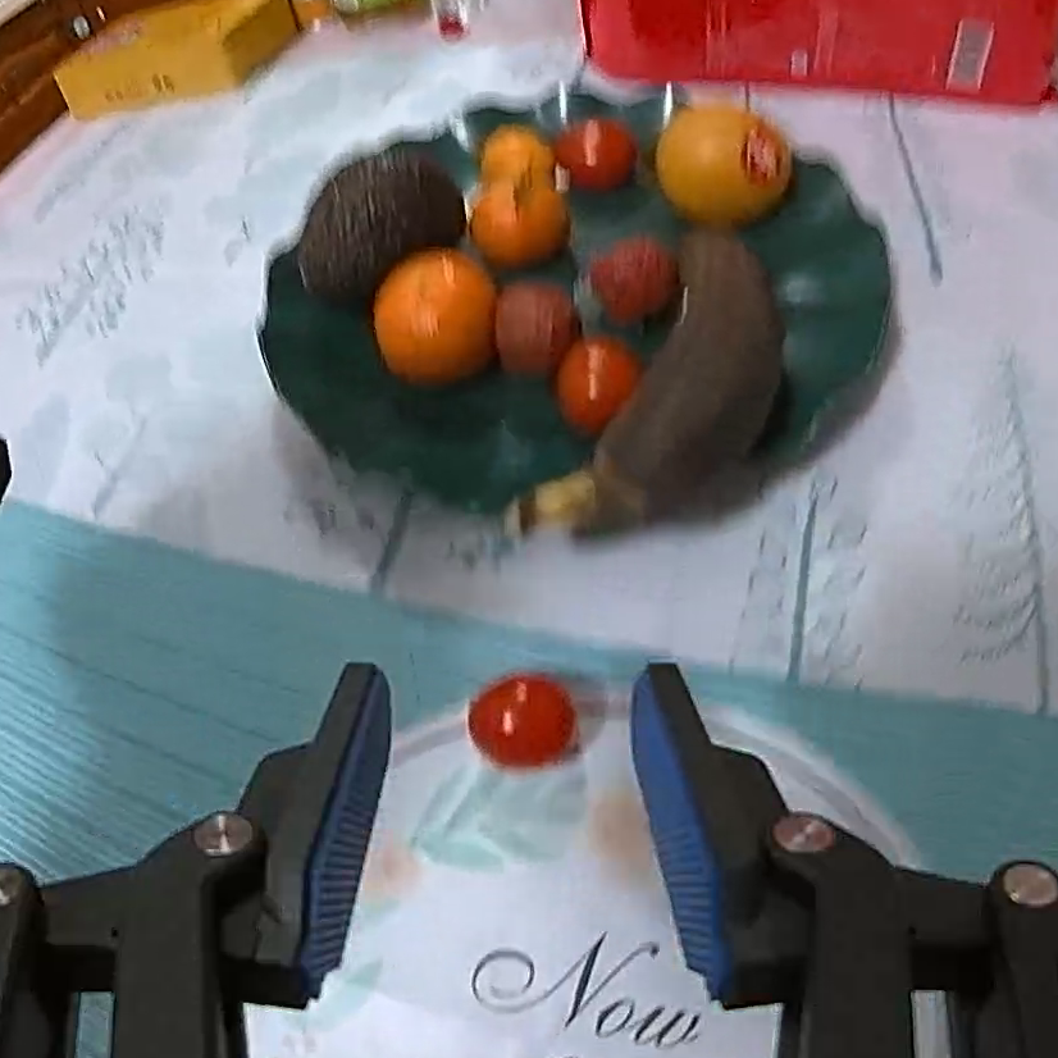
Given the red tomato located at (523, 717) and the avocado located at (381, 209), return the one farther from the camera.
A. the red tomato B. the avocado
B. the avocado
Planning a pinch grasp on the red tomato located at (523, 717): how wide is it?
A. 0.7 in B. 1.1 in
B. 1.1 in
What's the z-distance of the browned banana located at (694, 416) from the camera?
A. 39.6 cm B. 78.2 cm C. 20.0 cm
C. 20.0 cm
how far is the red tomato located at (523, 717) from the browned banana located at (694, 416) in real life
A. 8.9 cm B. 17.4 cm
A. 8.9 cm
